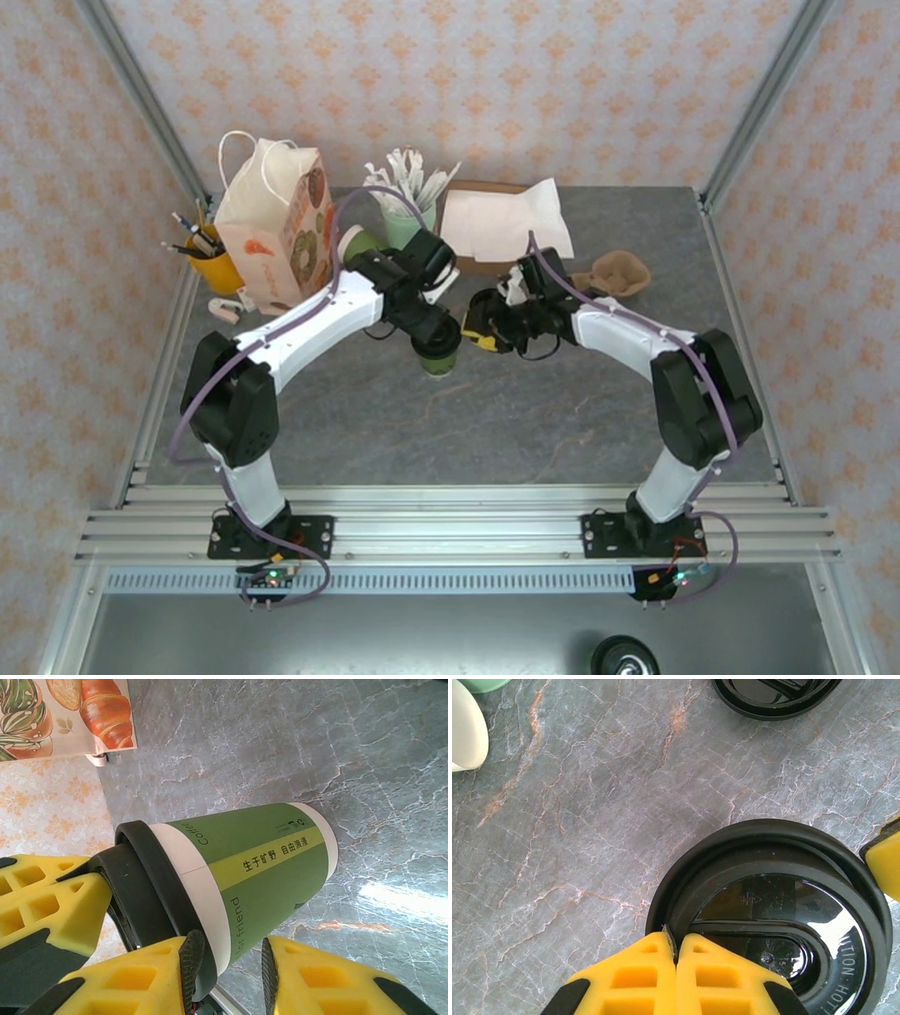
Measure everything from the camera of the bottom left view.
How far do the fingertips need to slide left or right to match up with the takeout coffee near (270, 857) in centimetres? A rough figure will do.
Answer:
Right 2 centimetres.
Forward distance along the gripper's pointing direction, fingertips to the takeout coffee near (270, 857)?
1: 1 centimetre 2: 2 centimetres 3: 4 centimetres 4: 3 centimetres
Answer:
3: 4 centimetres
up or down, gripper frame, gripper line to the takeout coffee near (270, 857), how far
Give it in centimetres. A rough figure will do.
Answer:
Up 1 centimetre.
